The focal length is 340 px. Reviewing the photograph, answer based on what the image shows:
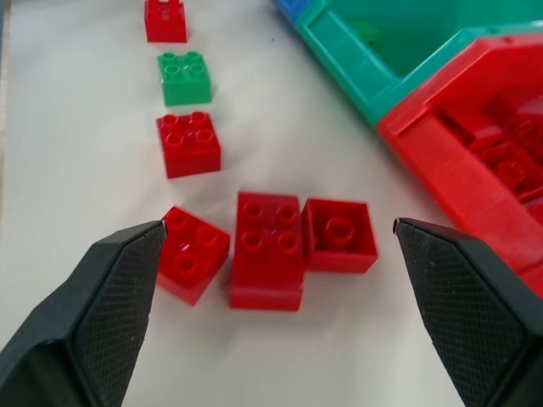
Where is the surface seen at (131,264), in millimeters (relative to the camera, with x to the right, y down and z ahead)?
(-31, 14, 77)

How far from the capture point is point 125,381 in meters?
0.073

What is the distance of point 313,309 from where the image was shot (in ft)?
0.527

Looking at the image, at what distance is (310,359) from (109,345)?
10.4cm

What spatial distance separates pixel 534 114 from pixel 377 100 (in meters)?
0.100

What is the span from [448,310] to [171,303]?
120 mm

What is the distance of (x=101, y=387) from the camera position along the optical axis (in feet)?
0.205

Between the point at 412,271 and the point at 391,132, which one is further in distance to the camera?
the point at 391,132

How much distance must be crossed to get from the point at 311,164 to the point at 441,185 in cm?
7.9

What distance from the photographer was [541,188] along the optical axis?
0.192 meters

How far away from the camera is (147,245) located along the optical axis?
0.290 ft

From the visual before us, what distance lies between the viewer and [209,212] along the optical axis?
19.1 centimetres

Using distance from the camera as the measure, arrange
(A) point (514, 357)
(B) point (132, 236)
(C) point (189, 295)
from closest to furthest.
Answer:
(A) point (514, 357)
(B) point (132, 236)
(C) point (189, 295)

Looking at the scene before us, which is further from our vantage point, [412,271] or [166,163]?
[166,163]

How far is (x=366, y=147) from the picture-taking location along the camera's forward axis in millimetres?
235

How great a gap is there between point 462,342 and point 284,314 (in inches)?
3.81

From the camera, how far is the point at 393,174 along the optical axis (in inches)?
8.64

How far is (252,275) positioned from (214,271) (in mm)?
26

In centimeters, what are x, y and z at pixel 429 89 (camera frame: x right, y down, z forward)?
(9.5, -6.7, 19.4)

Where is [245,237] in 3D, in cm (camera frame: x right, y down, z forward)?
(-0.9, 1.5, 14.7)

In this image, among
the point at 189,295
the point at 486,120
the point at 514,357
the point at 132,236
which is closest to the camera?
the point at 514,357

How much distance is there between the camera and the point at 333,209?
0.560ft

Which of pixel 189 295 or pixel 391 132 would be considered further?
pixel 391 132
